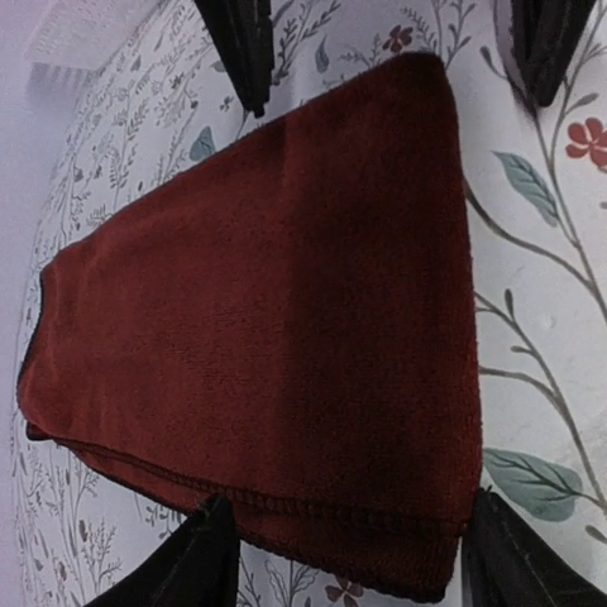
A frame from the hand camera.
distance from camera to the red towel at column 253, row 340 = 14 cm
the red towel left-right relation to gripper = left
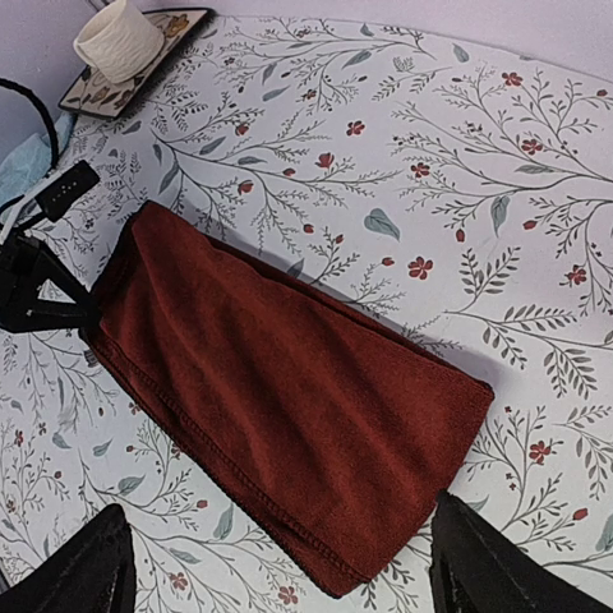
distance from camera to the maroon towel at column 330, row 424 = 26 cm
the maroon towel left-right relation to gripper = right
